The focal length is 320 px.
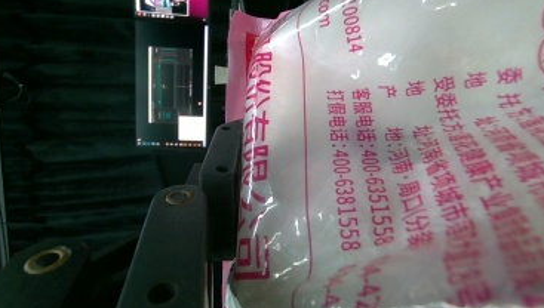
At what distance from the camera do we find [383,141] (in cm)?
10.3

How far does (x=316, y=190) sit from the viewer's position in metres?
0.09

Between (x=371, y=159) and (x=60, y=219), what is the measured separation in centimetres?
266.6

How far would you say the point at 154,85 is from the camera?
1767mm

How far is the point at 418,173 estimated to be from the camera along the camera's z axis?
9.1 cm

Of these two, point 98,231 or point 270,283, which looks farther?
point 98,231

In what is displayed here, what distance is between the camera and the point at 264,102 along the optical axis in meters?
0.11

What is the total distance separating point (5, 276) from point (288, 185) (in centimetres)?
6.3

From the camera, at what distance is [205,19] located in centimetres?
173.7

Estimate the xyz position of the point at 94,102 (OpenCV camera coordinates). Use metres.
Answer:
(-1.200, -0.346, 2.151)

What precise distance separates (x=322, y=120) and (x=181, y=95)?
178.1 cm

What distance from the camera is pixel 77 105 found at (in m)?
2.14

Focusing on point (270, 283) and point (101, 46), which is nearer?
point (270, 283)

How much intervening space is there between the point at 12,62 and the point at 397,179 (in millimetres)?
2688

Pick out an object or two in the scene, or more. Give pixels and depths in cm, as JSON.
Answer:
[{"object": "bag", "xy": [432, 154], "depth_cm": 9.4}]

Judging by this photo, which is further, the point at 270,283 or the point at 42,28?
the point at 42,28

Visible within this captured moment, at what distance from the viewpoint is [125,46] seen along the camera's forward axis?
6.935ft

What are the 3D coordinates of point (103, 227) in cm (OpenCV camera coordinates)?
(-119.9, 52.0, 227.8)
